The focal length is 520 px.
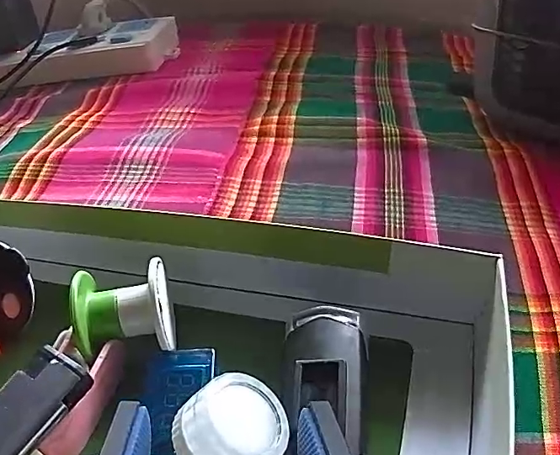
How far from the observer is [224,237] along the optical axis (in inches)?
7.23

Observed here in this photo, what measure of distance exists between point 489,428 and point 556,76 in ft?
0.724

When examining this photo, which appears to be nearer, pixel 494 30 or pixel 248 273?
pixel 248 273

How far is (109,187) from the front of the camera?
10.43 inches

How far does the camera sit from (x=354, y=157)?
27.6cm

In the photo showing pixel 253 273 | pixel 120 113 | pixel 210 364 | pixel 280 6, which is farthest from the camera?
pixel 280 6

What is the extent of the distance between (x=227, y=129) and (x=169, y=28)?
0.566ft

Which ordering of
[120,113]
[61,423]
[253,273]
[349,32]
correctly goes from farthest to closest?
[349,32]
[120,113]
[253,273]
[61,423]

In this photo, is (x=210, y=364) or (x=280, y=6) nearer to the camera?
(x=210, y=364)

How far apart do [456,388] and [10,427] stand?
0.460 feet

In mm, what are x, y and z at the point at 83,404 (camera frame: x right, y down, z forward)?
(-60, 54, 145)

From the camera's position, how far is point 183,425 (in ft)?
0.407

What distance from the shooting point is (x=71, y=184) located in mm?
269

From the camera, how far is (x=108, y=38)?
15.63 inches

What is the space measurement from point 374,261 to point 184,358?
0.070 metres

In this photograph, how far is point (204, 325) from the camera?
0.187 meters

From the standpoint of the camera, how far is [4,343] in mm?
180

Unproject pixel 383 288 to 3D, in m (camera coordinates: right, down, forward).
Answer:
(0.036, 0.020, 0.177)

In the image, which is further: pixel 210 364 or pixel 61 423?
pixel 210 364

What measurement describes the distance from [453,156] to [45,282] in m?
0.220

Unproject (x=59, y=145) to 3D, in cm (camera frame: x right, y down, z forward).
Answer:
(-13.5, -5.4, 29.8)

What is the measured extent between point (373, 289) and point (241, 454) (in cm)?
8.0

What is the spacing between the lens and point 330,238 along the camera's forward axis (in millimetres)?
173
